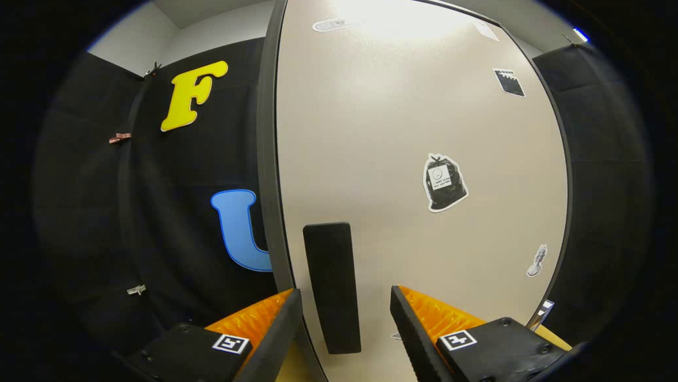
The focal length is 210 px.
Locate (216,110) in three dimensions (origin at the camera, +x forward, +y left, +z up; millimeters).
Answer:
(603, 419, 319)

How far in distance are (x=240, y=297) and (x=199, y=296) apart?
0.623 ft

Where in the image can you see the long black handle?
[332,285]

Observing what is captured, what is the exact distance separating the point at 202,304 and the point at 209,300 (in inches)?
2.08

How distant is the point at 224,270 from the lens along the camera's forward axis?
0.597m

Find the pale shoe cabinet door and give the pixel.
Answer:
(406, 151)

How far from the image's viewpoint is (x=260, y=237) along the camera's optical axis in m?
0.603

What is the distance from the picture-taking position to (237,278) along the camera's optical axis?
0.600m

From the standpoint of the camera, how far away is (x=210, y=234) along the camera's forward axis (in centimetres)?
59.8

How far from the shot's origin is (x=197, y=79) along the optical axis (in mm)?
589

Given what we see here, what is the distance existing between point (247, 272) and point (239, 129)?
0.527 m

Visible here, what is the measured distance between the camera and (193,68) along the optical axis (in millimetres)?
589

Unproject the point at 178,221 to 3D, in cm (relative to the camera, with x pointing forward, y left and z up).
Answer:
(58.4, 55.4, -11.3)

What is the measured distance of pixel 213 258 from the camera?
59.5 centimetres

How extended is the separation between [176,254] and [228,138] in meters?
0.506

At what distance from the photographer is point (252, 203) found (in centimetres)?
60.5
